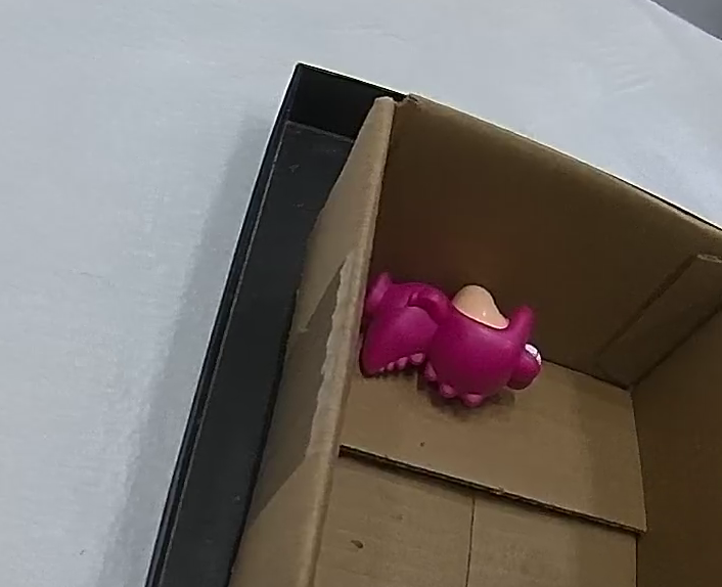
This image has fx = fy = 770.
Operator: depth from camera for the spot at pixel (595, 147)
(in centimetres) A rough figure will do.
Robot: 43 centimetres
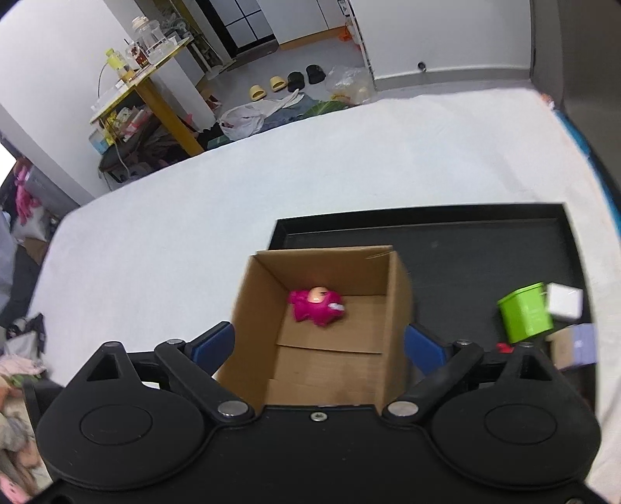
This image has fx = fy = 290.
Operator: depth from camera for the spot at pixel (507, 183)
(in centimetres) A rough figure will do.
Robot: 35 centimetres
